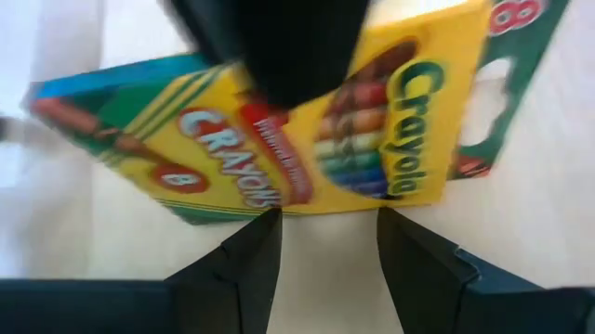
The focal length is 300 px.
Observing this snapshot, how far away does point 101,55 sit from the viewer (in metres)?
0.158

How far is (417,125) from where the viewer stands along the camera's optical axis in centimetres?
6.9

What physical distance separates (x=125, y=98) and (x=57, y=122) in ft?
0.065

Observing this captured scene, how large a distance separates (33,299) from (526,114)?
13.5 centimetres

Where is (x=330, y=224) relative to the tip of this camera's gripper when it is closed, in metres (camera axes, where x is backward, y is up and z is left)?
(-0.003, -0.002, -0.001)

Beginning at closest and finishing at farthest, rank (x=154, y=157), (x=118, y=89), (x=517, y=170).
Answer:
(x=118, y=89) < (x=154, y=157) < (x=517, y=170)

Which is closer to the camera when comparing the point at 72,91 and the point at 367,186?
the point at 72,91

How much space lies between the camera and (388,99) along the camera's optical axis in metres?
0.061

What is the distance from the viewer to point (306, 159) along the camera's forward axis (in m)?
0.081

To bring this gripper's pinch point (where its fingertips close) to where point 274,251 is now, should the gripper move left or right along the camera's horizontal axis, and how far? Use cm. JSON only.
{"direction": "left", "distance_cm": 1.8}

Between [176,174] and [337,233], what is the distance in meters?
0.060

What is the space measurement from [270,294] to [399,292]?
1.46 inches

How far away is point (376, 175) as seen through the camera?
8.9 cm

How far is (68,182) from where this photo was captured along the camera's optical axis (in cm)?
14.7

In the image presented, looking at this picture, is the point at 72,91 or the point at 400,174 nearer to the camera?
the point at 72,91

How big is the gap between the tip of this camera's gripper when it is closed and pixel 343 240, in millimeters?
9

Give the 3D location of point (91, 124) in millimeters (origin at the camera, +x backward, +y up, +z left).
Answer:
(-68, 10, 48)

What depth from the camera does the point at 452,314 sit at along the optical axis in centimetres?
6.2

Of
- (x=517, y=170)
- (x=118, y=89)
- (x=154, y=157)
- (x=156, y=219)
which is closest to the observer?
(x=118, y=89)

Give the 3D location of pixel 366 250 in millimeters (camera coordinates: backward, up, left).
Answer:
(-108, -29, -24)

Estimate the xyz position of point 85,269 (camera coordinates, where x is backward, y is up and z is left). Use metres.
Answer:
(-0.134, -0.045, 0.097)

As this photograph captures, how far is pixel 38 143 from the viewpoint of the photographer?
156 mm

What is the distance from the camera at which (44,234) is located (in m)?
0.144

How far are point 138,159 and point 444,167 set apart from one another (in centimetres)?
8.4

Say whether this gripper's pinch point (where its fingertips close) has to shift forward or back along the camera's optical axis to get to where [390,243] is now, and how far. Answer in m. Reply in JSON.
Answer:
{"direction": "back", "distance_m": 0.018}
